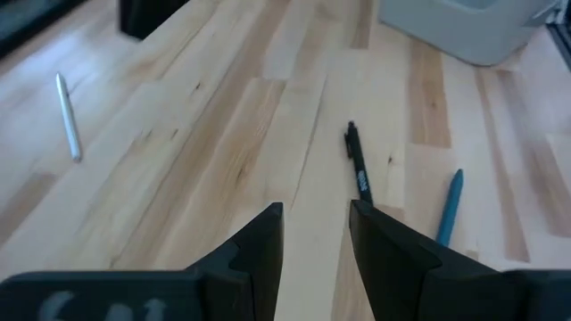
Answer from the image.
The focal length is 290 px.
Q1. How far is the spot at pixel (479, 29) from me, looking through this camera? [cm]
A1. ~31.8 centimeters

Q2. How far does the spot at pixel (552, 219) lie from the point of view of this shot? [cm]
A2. ~22.6 centimeters

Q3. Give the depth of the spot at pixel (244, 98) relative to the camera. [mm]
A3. ~332 millimeters

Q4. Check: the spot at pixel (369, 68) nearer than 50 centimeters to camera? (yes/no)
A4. Yes

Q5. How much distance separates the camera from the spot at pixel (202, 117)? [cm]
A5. ~31.6 centimeters

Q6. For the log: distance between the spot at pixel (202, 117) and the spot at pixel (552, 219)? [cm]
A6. ~33.0 centimeters

